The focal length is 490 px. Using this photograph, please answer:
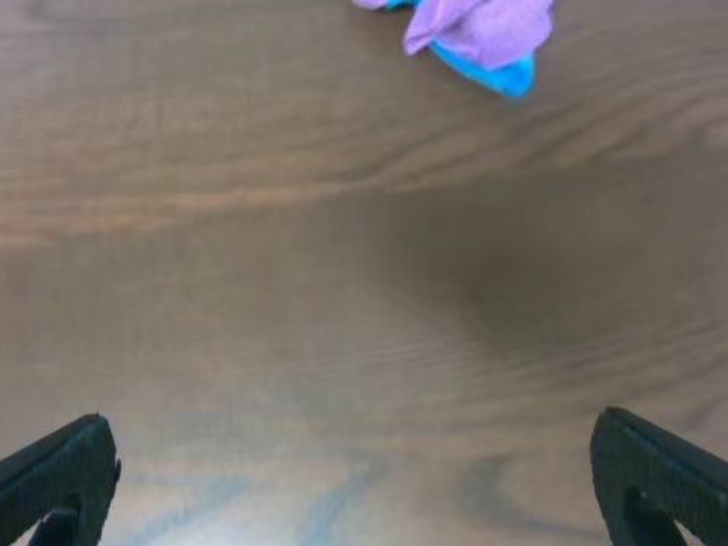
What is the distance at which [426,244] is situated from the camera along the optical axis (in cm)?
33.4

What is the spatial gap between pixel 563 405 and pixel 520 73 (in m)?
0.233

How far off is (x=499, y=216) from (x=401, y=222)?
6.7cm

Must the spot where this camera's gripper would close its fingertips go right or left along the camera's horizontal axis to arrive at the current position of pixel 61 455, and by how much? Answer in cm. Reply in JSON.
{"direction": "left", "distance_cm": 4.6}

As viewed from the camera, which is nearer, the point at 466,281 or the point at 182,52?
the point at 466,281

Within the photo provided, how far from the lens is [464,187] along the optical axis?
347mm

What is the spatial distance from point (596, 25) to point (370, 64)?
0.179 m

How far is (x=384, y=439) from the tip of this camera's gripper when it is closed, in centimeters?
21.0

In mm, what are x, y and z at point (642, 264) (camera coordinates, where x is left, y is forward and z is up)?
(-178, 322, 5)

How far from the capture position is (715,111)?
1.169ft

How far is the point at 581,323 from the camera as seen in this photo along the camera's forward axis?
0.311 meters

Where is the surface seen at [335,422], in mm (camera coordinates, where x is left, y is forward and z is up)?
(17, 298, -91)

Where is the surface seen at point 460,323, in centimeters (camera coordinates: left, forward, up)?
(-6.1, 31.5, -3.2)

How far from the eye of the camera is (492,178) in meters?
0.348

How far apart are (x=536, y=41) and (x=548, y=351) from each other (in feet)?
0.747

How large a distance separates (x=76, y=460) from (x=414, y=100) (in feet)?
1.130

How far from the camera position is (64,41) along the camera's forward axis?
0.414 metres

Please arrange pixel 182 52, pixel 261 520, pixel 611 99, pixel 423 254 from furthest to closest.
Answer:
pixel 182 52 > pixel 611 99 > pixel 423 254 > pixel 261 520

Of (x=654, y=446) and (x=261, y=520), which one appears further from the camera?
(x=261, y=520)

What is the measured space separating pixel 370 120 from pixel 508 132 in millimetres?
101

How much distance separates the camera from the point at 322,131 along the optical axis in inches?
14.52

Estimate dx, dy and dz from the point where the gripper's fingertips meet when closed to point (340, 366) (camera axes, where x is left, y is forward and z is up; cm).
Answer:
(1.1, 21.5, -2.4)

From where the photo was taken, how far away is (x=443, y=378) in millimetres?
304

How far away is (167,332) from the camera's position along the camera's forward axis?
1.058ft

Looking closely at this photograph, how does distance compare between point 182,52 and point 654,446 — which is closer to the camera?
point 654,446

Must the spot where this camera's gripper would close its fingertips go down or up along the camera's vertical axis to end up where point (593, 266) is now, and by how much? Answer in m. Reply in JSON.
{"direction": "up", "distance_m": 0.039}

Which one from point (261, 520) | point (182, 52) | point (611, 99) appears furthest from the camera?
point (182, 52)
